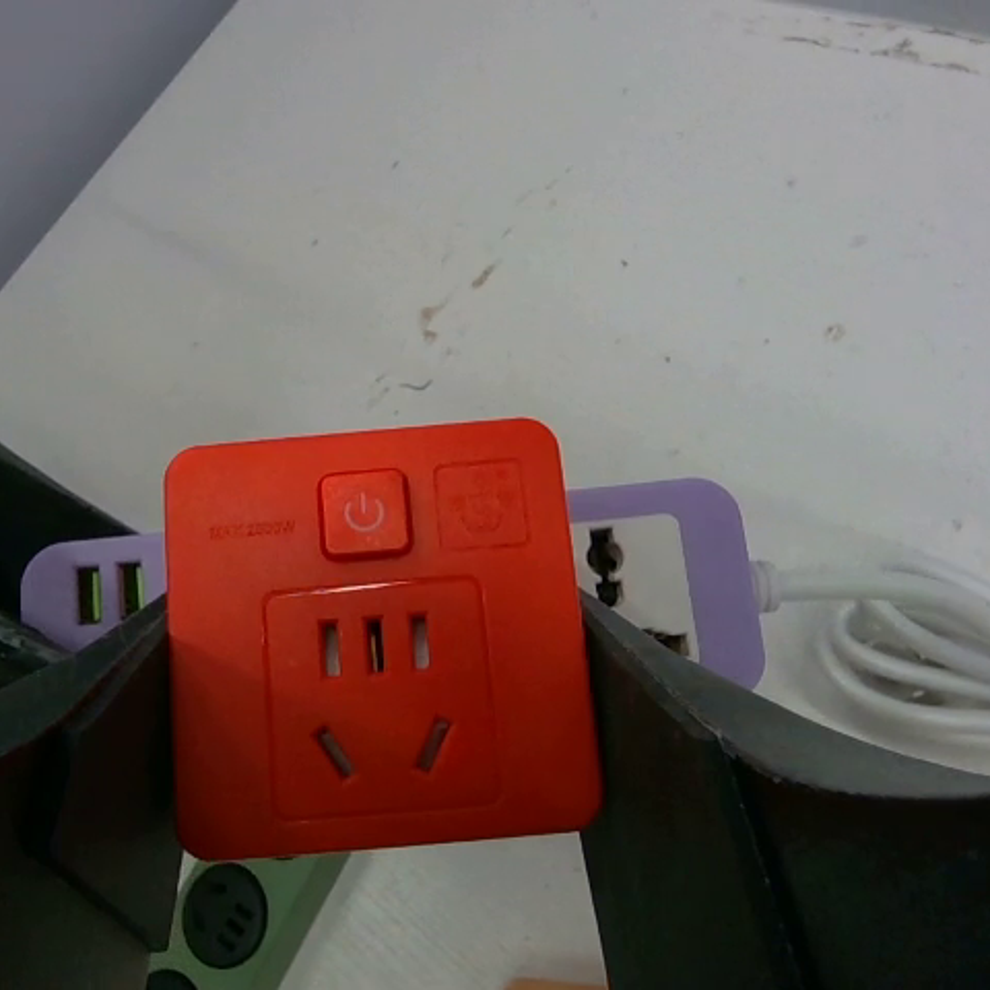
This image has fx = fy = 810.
Putting the red cube adapter into the spot the purple socket strip currently occupies means moving it which way in the image, right or left?
A: right B: left
A: right

Which of the purple socket strip or the red cube adapter would a right-to-left scan of the image pass over first?
A: the purple socket strip B: the red cube adapter
A: the purple socket strip

Which wording, farther from or closer to, turns 'the purple socket strip is ___ the lens than the red cube adapter' into an incorrect statement?
A: closer to B: farther from
A: closer to

